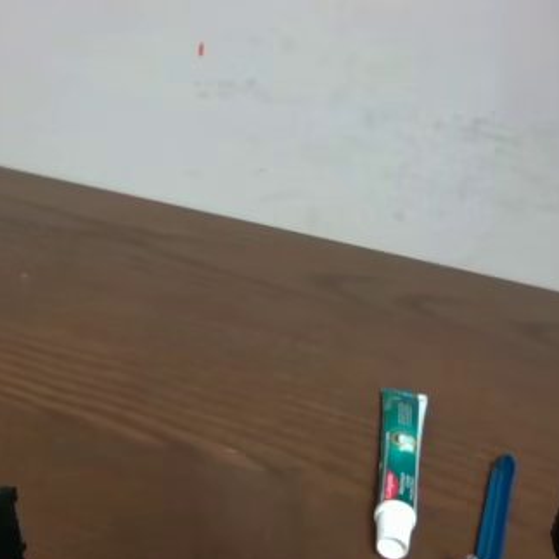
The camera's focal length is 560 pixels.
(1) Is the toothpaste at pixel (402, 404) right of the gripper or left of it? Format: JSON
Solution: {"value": "right"}
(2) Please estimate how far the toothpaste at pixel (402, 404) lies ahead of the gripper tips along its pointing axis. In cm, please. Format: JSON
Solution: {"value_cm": 23.7}
